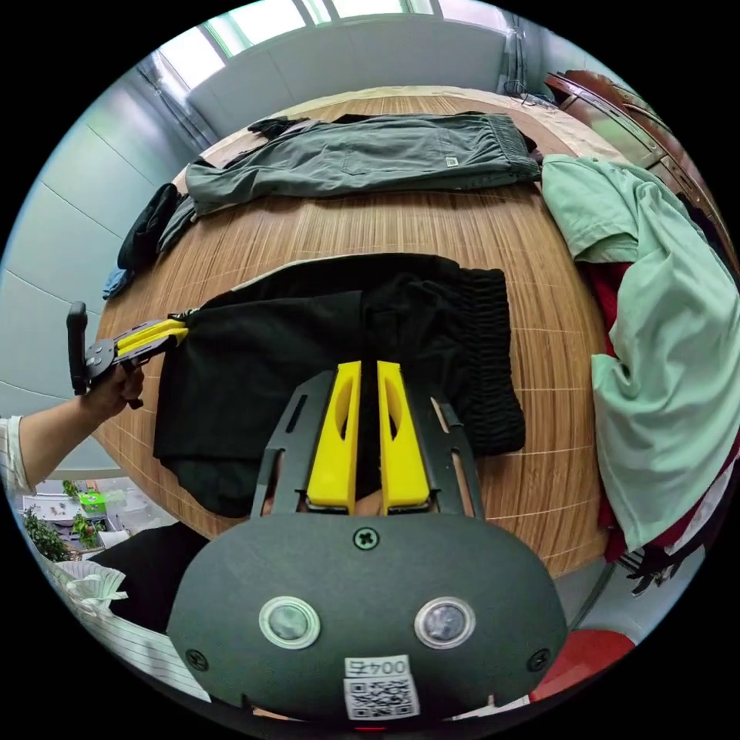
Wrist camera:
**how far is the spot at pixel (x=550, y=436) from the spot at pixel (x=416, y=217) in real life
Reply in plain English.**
Roughly 296 millimetres.

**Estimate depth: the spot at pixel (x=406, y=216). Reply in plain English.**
Somewhere near 233 millimetres.

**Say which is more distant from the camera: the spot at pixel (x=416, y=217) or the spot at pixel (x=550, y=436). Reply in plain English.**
The spot at pixel (x=416, y=217), by depth.

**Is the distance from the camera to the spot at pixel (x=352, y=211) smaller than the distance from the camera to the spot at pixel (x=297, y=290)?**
No

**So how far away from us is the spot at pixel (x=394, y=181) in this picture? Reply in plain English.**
Somewhere near 223 millimetres.

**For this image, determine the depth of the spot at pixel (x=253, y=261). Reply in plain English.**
That's 264 millimetres.

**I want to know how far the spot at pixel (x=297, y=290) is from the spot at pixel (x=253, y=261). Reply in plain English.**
Just about 128 millimetres.

